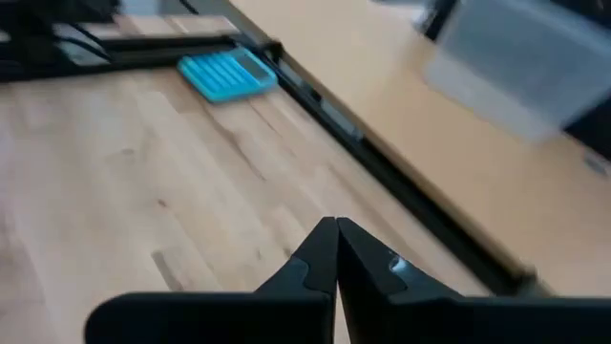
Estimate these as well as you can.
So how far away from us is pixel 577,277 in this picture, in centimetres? 51.0 centimetres
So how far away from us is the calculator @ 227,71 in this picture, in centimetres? 56.9 centimetres
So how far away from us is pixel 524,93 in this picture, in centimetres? 78.8 centimetres
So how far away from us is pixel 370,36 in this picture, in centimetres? 98.4 centimetres
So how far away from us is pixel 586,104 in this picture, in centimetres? 73.5 centimetres
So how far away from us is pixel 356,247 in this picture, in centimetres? 8.1 centimetres
